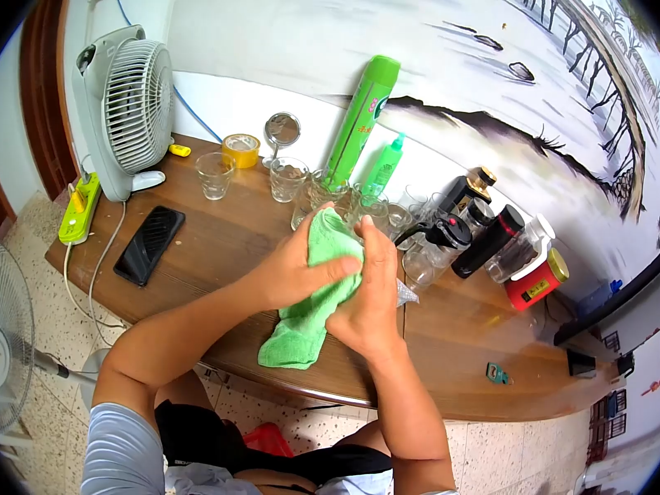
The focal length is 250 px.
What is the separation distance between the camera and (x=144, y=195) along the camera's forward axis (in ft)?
1.393

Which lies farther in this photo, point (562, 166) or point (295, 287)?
point (562, 166)

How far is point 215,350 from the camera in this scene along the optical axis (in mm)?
331

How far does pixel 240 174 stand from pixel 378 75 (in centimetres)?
38.4

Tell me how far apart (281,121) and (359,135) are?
1.032ft

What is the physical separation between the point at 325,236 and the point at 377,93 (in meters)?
0.313

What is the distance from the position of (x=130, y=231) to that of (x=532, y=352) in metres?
0.994

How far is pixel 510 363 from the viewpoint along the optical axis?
45.0 cm

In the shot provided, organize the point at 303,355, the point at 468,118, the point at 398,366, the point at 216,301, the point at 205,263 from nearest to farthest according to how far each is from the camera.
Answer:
1. the point at 216,301
2. the point at 398,366
3. the point at 303,355
4. the point at 205,263
5. the point at 468,118

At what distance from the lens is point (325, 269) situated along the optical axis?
0.273 m

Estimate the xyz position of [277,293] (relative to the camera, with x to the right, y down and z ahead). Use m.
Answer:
(-0.057, 0.050, 0.270)

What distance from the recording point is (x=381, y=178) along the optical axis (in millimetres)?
552

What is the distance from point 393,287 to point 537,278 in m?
0.534

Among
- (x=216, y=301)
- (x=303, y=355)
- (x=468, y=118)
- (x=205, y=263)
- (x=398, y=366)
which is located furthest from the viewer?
(x=468, y=118)

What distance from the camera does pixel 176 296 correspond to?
33.4 cm

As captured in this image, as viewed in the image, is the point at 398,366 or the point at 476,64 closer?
the point at 398,366

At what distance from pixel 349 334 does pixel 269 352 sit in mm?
128

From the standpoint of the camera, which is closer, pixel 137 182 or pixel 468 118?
pixel 137 182

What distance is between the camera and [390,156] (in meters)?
0.506

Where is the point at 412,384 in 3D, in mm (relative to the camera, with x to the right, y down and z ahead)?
(112, 186, 296)

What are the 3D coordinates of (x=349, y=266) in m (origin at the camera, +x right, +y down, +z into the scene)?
(0.021, 0.020, 0.270)

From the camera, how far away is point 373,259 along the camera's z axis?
0.872 ft

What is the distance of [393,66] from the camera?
0.362 meters
